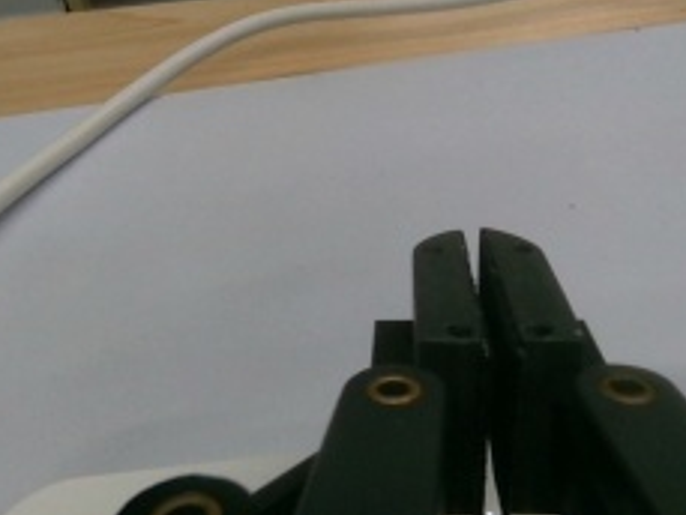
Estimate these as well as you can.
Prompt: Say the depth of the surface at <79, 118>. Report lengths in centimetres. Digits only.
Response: 22.6

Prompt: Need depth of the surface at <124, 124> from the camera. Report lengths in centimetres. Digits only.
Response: 22.7

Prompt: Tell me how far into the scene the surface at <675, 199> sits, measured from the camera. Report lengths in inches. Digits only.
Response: 8.1

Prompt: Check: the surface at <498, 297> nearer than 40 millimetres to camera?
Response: no

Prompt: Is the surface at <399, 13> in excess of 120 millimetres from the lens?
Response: yes

